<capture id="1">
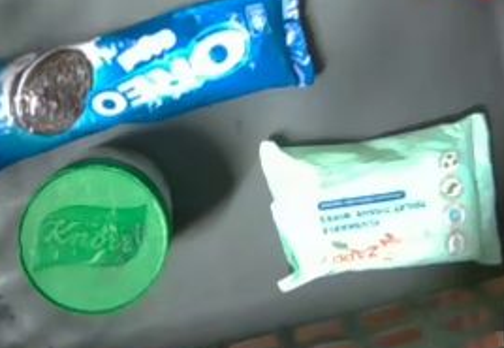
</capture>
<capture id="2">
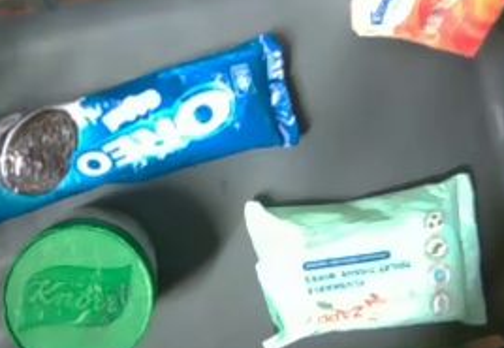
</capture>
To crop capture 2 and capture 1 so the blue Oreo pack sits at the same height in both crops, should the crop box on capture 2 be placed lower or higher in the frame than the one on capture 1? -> lower
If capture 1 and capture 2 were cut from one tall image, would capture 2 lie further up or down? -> up
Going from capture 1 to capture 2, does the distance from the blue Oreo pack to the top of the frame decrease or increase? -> increase
